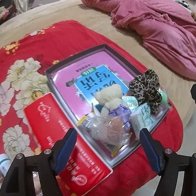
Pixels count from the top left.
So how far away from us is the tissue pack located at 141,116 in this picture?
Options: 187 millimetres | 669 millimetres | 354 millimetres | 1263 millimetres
187 millimetres
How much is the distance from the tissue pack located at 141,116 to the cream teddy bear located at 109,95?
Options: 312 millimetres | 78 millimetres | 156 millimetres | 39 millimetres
78 millimetres
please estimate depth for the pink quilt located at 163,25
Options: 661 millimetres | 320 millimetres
320 millimetres
